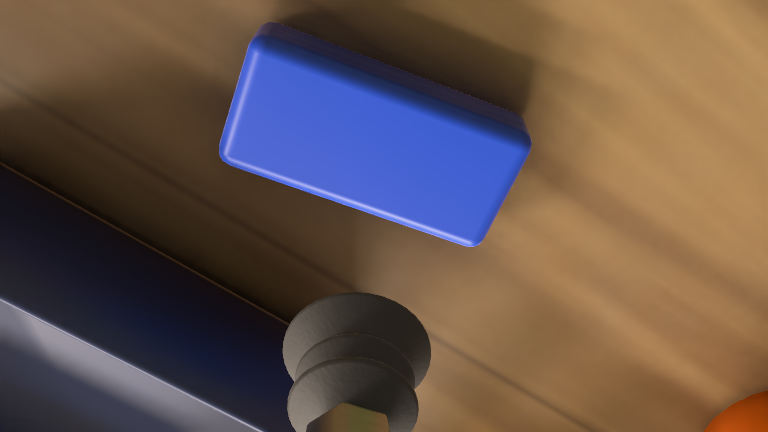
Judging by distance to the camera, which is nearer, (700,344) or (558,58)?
(558,58)

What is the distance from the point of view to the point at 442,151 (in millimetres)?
170

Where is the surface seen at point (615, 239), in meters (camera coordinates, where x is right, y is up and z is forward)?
(0.064, -0.007, 0.202)

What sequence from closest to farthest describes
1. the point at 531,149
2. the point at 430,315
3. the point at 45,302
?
the point at 45,302
the point at 531,149
the point at 430,315

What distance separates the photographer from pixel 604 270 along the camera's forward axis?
0.207 meters

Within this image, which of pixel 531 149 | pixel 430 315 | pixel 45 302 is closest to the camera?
pixel 45 302

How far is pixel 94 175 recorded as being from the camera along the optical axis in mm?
195

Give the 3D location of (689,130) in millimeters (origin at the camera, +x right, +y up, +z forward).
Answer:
(78, 22, 186)

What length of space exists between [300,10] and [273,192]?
5.0 centimetres

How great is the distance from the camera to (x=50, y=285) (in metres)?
0.169

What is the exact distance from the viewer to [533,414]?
0.234 meters

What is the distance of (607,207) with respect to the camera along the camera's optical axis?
19.7cm

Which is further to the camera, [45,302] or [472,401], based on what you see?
[472,401]

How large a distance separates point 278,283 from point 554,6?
0.350 ft

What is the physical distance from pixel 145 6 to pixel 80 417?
13.7 centimetres

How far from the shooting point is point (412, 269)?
0.208 meters

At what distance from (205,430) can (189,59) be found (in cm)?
12.3

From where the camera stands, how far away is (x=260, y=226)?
202 millimetres

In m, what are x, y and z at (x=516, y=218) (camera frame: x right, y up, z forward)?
(0.036, -0.001, 0.199)

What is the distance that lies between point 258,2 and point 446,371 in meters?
0.123

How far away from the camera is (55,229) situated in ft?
0.604

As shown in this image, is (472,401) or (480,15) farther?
(472,401)
